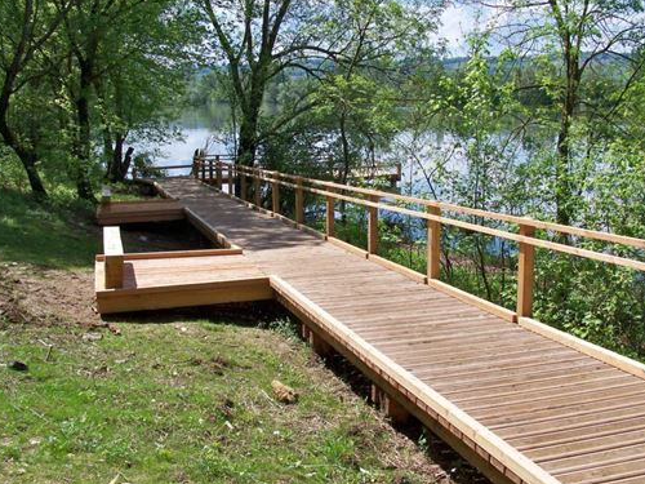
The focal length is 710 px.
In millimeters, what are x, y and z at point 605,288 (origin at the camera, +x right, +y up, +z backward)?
(3316, -543, -8309)

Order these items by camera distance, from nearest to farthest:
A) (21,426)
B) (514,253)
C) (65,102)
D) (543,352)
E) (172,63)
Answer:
(21,426) → (543,352) → (514,253) → (65,102) → (172,63)

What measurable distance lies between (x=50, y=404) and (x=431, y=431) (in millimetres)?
2555

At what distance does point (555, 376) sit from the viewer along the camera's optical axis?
4933 mm

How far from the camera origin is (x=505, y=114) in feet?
35.2

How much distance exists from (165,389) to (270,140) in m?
15.1

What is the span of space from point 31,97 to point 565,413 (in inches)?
565

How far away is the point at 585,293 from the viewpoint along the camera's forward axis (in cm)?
846

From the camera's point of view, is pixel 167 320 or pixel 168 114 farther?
pixel 168 114

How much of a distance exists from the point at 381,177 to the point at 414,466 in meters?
11.6

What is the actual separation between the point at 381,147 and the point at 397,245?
3.83m

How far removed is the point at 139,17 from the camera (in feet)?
52.8

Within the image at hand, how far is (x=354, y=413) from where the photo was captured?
563cm

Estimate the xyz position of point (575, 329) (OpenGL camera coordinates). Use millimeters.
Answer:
(2979, -1031, -8347)

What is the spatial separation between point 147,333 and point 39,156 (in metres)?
9.74

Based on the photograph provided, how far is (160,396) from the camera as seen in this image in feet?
17.0

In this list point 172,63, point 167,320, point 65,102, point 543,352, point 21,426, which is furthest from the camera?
point 172,63

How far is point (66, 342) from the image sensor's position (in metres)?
6.19

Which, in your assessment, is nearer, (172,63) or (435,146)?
(435,146)

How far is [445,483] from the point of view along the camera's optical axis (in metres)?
4.55

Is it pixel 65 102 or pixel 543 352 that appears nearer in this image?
pixel 543 352

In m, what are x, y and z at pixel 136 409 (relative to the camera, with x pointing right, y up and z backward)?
(-1.26, -1.14, -4.85)

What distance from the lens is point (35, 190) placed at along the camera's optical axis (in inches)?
577
